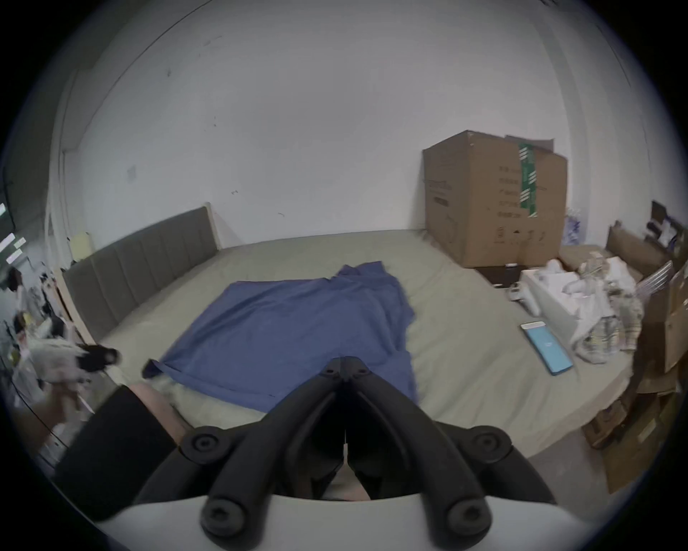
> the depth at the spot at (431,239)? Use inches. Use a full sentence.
Looking through the camera, the spot at (431,239) is about 39.3 inches away.
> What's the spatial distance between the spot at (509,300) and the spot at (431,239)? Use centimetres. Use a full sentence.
The distance from the spot at (509,300) to the spot at (431,239) is 59.4 centimetres.
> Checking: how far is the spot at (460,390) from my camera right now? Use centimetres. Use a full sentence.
The spot at (460,390) sits 27.8 centimetres from the camera.
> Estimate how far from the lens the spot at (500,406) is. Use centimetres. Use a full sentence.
The distance from the camera to the spot at (500,406) is 22.5 centimetres.
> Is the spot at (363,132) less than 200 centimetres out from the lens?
yes
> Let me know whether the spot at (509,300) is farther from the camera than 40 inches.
no
